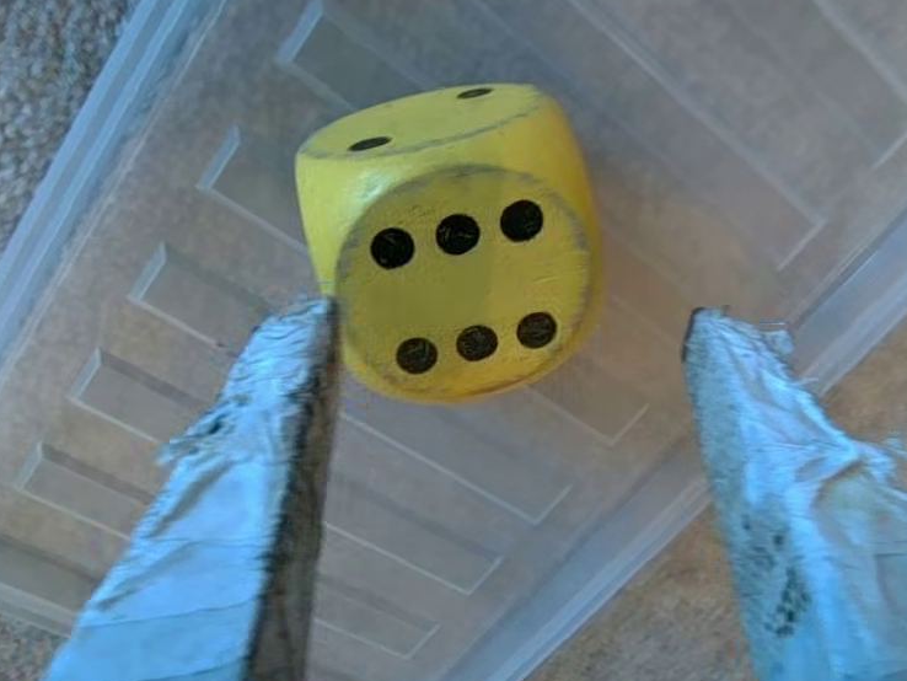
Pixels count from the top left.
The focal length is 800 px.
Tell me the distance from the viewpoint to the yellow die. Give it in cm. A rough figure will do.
13
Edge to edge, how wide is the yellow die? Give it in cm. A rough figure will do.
5
